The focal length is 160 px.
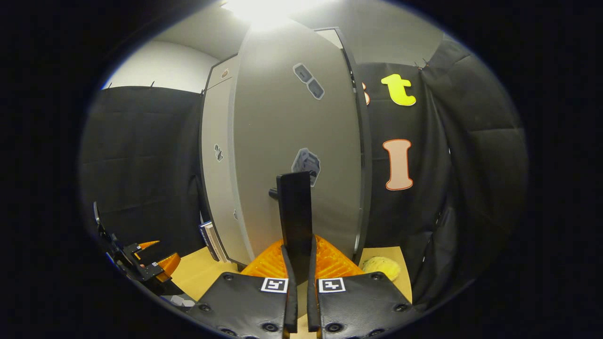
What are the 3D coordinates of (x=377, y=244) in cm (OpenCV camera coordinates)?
(45.8, 49.5, 75.7)

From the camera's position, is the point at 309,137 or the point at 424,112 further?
the point at 424,112

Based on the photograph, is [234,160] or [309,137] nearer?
[234,160]

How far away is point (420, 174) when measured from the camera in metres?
0.633

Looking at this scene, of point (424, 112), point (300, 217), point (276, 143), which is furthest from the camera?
point (424, 112)

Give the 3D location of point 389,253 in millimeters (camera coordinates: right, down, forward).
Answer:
(478, 496, 621)

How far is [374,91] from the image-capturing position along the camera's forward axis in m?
0.676

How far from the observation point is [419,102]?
576mm

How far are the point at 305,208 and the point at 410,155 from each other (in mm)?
778

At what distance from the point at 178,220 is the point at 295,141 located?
1071 millimetres

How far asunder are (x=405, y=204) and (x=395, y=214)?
0.089 metres

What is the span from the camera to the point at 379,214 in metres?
0.739

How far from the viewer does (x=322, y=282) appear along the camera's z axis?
65 millimetres

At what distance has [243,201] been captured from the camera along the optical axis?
0.136 metres

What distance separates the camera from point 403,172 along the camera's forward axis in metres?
0.673

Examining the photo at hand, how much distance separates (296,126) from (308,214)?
0.370ft

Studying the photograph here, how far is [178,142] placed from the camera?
0.745 m

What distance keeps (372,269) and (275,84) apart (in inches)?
27.09

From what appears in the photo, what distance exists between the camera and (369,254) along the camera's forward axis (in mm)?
644

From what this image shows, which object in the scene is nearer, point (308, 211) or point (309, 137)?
point (308, 211)

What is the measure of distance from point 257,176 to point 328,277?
118 millimetres

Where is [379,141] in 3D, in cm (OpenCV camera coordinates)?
(40.0, -19.0, 70.0)

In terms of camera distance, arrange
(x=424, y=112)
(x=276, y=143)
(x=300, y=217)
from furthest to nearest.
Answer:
(x=424, y=112)
(x=276, y=143)
(x=300, y=217)
